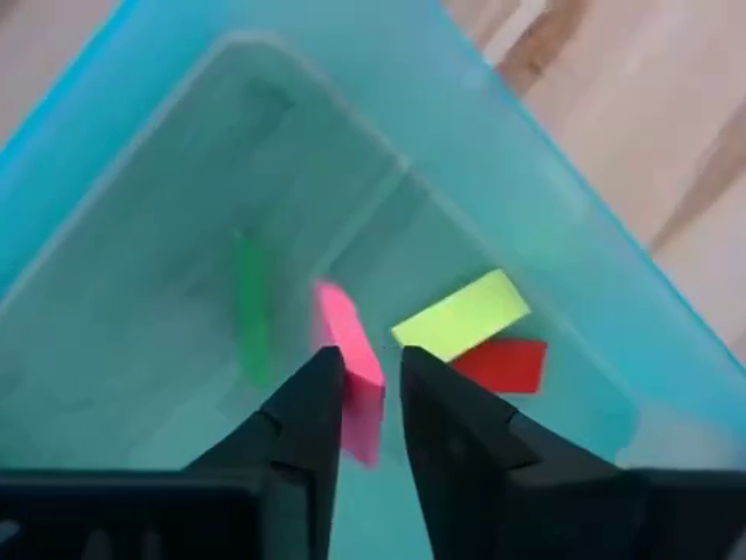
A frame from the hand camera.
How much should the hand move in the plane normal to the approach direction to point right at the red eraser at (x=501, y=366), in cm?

Right: 5.6 cm / down: 4.3 cm

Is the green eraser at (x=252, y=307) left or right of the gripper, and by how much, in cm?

Left: 3.8 cm

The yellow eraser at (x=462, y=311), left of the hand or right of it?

Right

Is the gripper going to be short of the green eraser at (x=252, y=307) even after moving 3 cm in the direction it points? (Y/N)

Y

